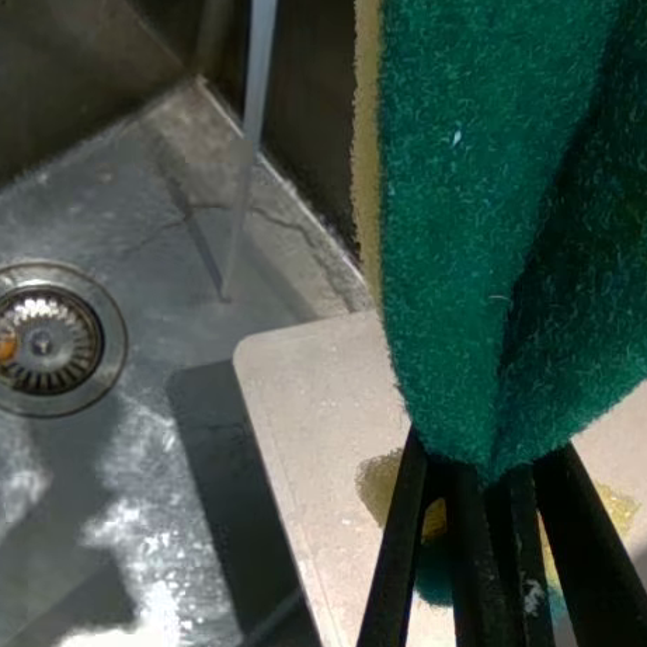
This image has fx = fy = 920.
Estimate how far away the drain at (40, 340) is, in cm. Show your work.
Physical span ~ 11.4 cm
Endpoints: (40, 261), (40, 416)
Span in pixels = 416 - 261 = 155 px
Distance = focal length * physical span / span in pixels = 920 * 11.4 / 155 = 67.7 cm
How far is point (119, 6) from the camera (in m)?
0.580
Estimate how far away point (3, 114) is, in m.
0.584
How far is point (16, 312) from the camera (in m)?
0.642
